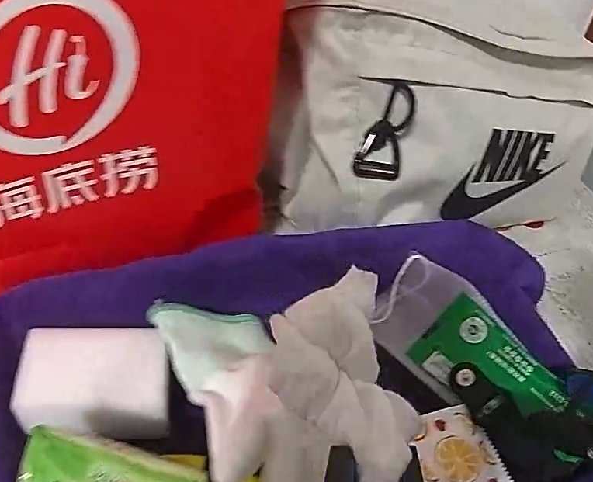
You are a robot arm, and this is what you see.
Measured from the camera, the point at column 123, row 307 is 0.260 m away.
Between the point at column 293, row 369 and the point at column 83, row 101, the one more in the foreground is the point at column 293, row 369.
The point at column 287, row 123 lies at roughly 0.312 m from the camera.
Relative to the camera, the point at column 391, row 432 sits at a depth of 0.110 m.
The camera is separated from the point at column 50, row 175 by 0.223 m.
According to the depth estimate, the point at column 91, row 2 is 0.174 m from the camera.
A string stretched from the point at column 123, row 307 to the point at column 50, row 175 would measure 0.086 m.
